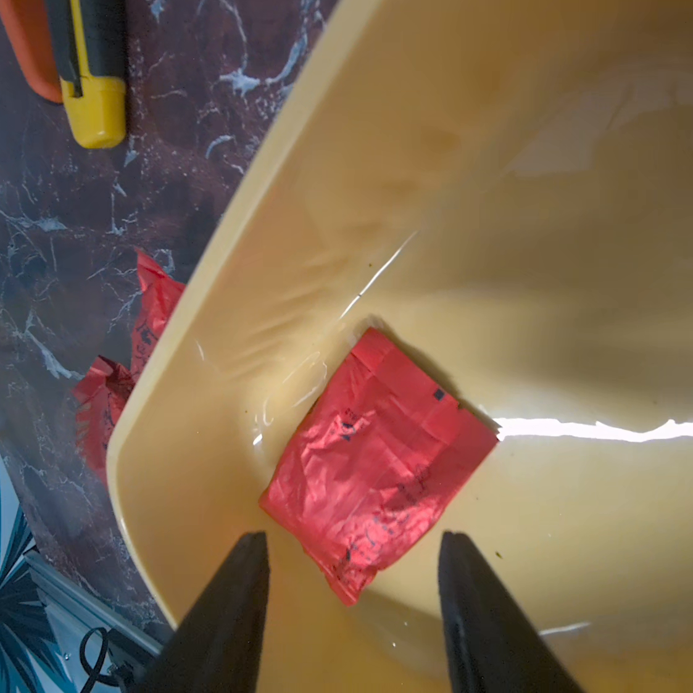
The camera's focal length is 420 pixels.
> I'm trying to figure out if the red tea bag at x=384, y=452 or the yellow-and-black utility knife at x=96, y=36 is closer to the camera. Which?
The red tea bag.
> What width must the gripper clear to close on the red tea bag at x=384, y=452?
Around 2.1 in.
